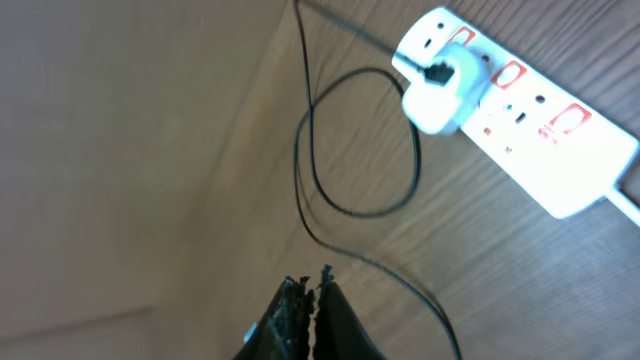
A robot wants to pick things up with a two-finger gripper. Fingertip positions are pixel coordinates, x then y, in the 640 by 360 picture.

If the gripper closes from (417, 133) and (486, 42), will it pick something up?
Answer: Yes

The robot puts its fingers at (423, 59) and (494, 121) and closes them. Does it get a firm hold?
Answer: Yes

